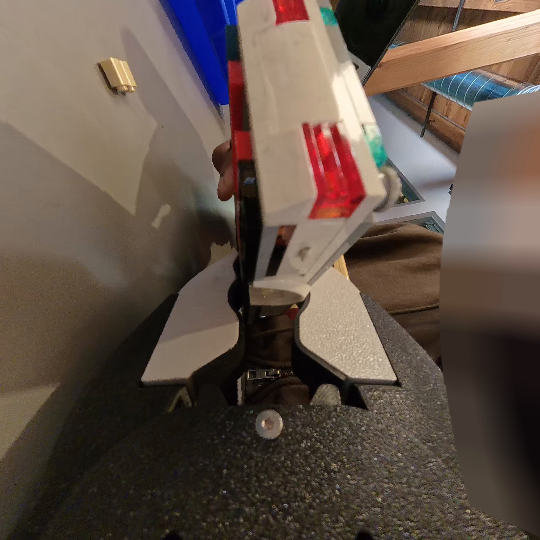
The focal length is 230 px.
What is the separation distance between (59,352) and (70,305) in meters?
0.014

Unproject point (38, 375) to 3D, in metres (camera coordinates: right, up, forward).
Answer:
(-0.063, -0.029, 0.062)

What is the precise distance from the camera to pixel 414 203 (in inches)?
99.63

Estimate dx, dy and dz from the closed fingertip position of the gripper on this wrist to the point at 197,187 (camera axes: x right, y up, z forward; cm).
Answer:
(-6.5, 6.6, 6.2)

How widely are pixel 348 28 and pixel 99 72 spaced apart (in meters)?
0.161

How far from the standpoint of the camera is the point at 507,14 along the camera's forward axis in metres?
2.080

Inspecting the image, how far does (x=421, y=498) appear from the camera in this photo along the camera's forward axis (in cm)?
4.0

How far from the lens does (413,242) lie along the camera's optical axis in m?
0.299

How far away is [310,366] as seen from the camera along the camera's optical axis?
0.070 metres

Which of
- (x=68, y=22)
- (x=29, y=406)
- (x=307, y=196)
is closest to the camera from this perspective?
(x=307, y=196)

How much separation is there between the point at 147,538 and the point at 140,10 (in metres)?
0.262

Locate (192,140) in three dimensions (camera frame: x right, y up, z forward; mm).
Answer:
(-73, 122, 213)

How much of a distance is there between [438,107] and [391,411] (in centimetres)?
452.7

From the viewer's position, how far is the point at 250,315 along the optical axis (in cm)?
10.7

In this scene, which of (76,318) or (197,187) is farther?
(197,187)

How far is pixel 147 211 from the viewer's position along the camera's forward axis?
0.406ft

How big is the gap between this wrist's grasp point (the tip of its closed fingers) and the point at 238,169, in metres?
0.096

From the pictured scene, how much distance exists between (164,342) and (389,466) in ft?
0.215

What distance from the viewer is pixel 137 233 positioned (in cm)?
11.3

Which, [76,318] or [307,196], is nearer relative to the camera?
[307,196]

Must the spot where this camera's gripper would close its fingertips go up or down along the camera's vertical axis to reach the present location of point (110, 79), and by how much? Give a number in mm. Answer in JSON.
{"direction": "up", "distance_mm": 82}

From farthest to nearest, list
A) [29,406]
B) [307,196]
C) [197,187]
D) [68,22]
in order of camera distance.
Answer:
1. [197,187]
2. [68,22]
3. [29,406]
4. [307,196]

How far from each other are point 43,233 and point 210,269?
0.058 meters

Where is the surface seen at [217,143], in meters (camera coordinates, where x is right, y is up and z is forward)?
(-0.071, 0.172, 0.307)

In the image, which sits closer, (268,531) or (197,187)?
(268,531)

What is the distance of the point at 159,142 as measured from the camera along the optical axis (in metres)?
0.150

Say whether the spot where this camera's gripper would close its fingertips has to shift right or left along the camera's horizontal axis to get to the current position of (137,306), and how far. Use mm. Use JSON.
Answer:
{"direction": "left", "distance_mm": 60}
